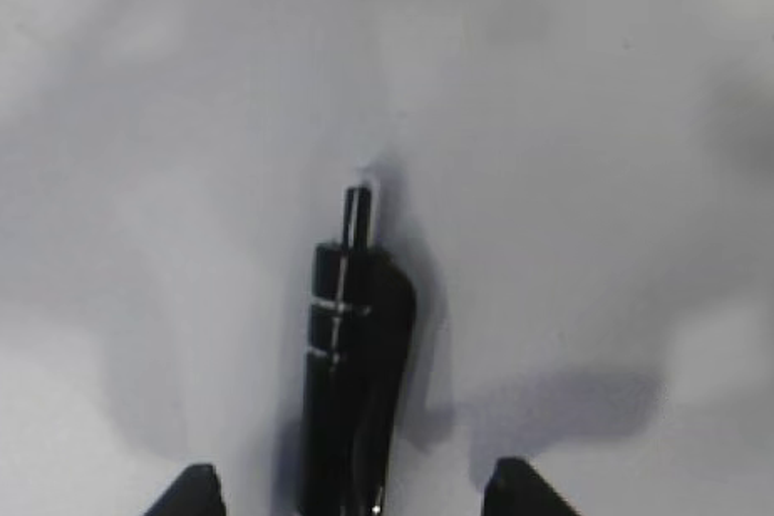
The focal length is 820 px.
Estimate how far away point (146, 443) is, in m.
0.131
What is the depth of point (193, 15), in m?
0.117
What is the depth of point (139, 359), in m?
0.128
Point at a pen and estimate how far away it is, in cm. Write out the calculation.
Position in the image: (362, 310)
Edges: (302, 463), (385, 469)
Span in pixels = sqrt((385 - 302)^2 + (469 - 463)^2) = 83 px
Actual span: about 1.3 cm
Distance from the camera = focal length * actual span / span in pixels = 820 * 1.3 / 83 = 12.8 cm
